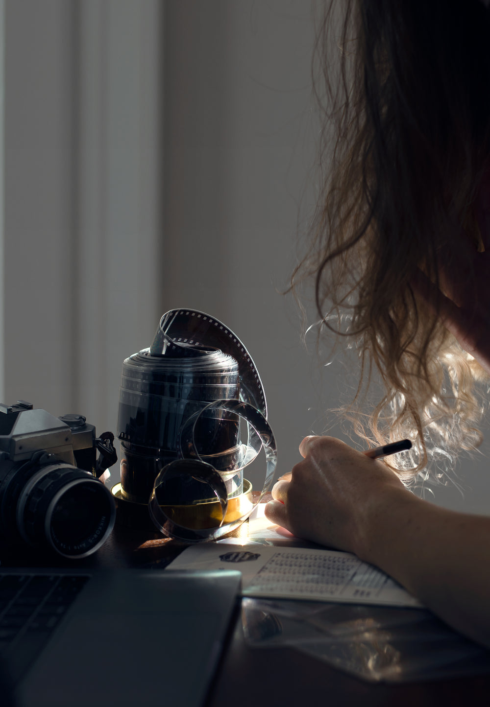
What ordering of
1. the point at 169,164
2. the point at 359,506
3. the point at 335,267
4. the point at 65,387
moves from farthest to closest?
the point at 169,164
the point at 65,387
the point at 335,267
the point at 359,506

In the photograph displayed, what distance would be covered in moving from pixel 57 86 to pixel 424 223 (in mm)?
1050

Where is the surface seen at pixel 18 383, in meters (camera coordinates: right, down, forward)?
(-0.54, 0.07, 1.29)

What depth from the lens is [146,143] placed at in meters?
1.58

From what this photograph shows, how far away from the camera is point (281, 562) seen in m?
0.55

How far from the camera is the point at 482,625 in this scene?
392mm

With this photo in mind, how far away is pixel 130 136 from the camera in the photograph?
152 centimetres

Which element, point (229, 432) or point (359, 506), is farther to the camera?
point (229, 432)

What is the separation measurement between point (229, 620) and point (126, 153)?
4.50ft

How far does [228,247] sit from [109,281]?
38cm

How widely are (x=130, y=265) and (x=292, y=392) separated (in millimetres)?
608

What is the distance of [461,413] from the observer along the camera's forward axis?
35.8 inches

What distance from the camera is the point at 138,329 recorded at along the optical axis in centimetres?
161

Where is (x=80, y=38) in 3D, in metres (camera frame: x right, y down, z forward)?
(-0.41, -0.79, 1.36)

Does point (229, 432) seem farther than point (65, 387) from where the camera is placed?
No

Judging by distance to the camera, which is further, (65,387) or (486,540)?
(65,387)

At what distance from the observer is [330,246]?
81cm

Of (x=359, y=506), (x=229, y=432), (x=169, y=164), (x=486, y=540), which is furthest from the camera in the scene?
(x=169, y=164)

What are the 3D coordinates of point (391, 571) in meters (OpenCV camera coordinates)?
(0.13, 0.20, 0.49)

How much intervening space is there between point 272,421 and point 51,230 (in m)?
0.83

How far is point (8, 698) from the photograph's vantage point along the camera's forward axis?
323 mm

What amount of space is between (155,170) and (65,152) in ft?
1.09

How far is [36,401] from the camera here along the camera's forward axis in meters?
1.33
